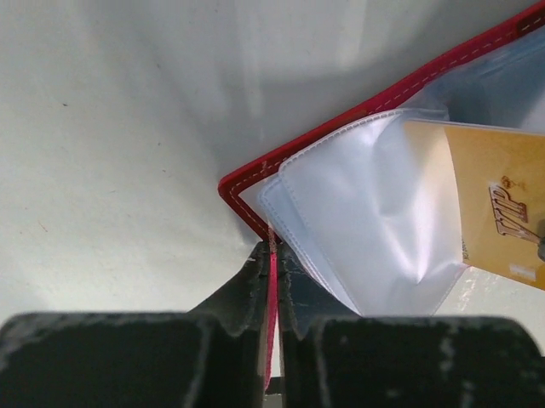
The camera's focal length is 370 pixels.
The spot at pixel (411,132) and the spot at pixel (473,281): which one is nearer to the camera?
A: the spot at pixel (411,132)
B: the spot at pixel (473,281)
A
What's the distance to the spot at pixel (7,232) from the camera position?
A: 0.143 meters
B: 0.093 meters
A
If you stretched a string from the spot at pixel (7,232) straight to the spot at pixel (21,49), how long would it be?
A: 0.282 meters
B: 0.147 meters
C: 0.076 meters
C
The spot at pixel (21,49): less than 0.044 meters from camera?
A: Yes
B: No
B
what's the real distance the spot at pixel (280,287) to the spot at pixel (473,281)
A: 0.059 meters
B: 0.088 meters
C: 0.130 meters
C
